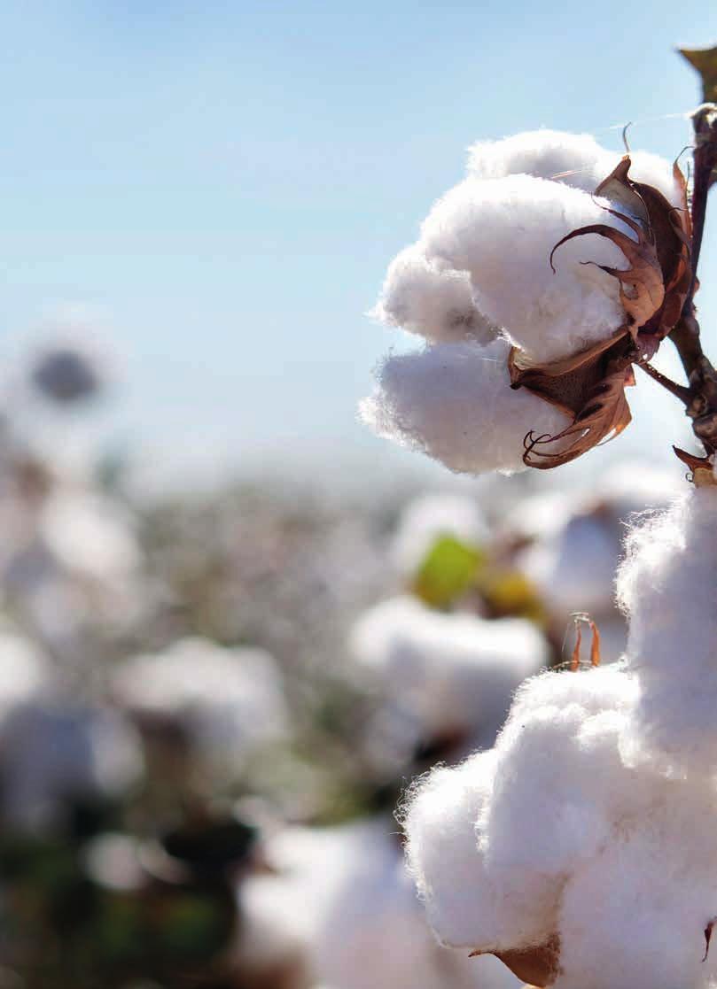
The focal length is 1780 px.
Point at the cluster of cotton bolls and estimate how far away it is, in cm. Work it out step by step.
Location: (501, 297)
Edges: (424, 451), (588, 136)
Span in the image = √((588 - 424)² + (451 - 136)²) = 355 px
True span ≈ 6.7 cm
Depth = focal length × true span / span in the image = 1780 × 6.7 / 355 = 33.6 cm
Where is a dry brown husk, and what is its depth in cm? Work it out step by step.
Location: (633, 339)
Edges: (549, 467), (677, 167)
Span in the image = √((677 - 549)² + (467 - 167)²) = 326 px
True span ≈ 6.1 cm
Depth = focal length × true span / span in the image = 1780 × 6.1 / 326 = 33.3 cm
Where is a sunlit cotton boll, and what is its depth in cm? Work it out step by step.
Location: (525, 812)
Edges: (441, 937), (620, 669)
Span in the image = √((620 - 441)² + (937 - 669)²) = 322 px
True span ≈ 6.3 cm
Depth = focal length × true span / span in the image = 1780 × 6.3 / 322 = 34.8 cm
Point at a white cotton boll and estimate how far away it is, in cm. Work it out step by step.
Location: (460, 407)
Edges: (377, 390), (565, 428)
Span in the image = √((565 - 377)² + (428 - 390)²) = 192 px
True span ≈ 3.7 cm
Depth = focal length × true span / span in the image = 1780 × 3.7 / 192 = 34.3 cm
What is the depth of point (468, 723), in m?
0.710
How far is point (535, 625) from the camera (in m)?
0.747
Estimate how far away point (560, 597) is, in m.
0.712
